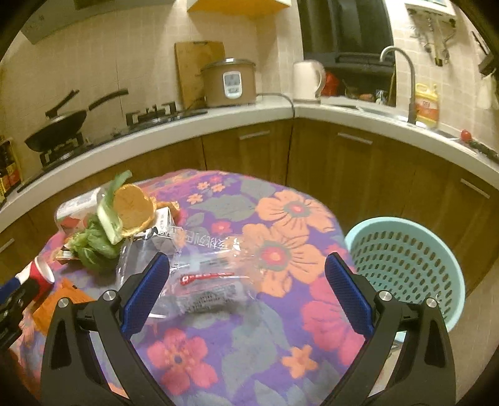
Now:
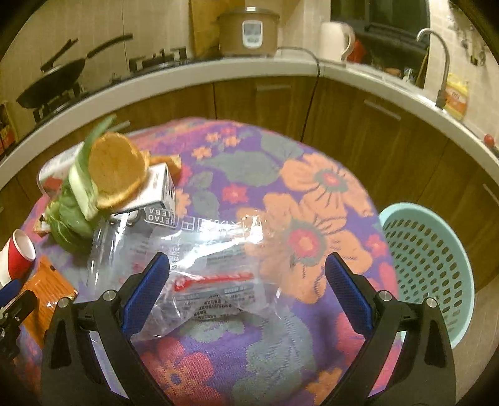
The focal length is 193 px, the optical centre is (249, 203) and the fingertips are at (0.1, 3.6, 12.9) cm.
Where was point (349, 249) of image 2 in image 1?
[311, 257]
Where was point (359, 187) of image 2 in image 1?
[323, 211]
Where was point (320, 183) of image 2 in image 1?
[288, 212]
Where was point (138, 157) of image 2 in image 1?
[149, 202]
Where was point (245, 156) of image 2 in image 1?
[229, 199]
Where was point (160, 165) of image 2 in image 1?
[164, 208]
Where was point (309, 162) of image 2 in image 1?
[279, 198]
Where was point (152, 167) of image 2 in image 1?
[158, 210]
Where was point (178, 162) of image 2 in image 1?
[177, 207]
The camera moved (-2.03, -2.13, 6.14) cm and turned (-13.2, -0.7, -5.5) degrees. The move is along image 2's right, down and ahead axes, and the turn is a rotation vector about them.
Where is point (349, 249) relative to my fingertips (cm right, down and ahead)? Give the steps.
Same point in image 1: (311, 257)
Lens distortion: too large to triangulate
Estimated depth ≈ 14.9 cm
Right of the camera ≈ 8.8 cm
Down from the camera ≈ 4.0 cm
From the fingertips = (right, down, depth) − fingertips = (8.8, 4.0, 14.9) − (0.1, 3.6, 12.9) = (8.7, 0.4, 2.0) cm
Between the fingers? no
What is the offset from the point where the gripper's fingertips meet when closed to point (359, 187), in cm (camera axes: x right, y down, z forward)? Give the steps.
Same point in image 1: (323, 211)
Lens distortion: too large to triangulate
Estimated depth ≈ 21.3 cm
Right of the camera ≈ 13.8 cm
Down from the camera ≈ -2.0 cm
From the fingertips = (right, down, depth) − fingertips = (13.8, -2.0, 21.3) − (0.1, 3.6, 12.9) = (13.7, -5.6, 8.4) cm
Between the fingers? no
